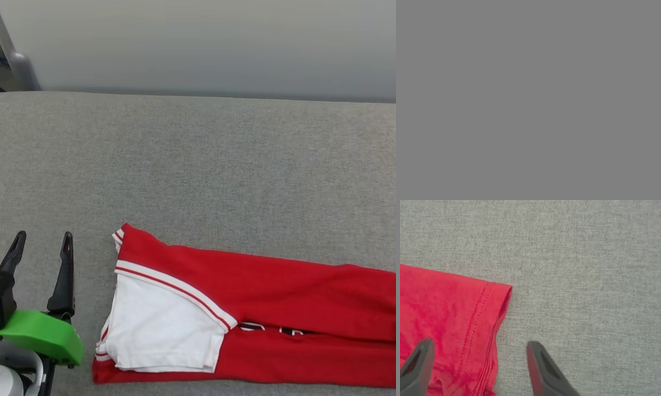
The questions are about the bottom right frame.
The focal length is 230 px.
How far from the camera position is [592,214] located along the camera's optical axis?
20.5 cm

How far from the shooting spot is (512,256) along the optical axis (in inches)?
7.63

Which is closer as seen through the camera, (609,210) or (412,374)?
(412,374)

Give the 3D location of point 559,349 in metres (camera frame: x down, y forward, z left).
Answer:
(0.038, 0.177, -0.021)

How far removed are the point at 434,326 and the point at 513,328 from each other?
62mm

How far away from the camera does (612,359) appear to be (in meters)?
0.178

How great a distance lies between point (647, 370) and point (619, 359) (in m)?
0.019

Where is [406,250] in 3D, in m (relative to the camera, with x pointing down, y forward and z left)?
(-0.044, 0.194, 0.110)

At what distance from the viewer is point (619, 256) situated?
0.643 feet

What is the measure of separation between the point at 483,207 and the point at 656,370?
0.183 meters

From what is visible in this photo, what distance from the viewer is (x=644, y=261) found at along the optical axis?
0.196m

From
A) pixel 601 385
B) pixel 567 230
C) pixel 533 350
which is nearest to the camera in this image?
pixel 533 350

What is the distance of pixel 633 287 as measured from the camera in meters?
0.191

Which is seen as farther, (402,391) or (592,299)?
(592,299)

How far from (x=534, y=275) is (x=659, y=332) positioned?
96mm

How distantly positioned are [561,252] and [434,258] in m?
0.104

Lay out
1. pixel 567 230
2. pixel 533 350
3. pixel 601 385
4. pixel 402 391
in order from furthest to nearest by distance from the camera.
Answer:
pixel 567 230
pixel 601 385
pixel 533 350
pixel 402 391

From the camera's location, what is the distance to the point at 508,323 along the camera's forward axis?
0.181m

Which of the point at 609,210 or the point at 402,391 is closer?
the point at 402,391

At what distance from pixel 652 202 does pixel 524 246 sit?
4.01 inches

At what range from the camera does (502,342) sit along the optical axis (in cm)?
17.8

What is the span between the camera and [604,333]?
0.181 meters

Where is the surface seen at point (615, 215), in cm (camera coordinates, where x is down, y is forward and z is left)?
(-6.3, 20.5, -6.3)
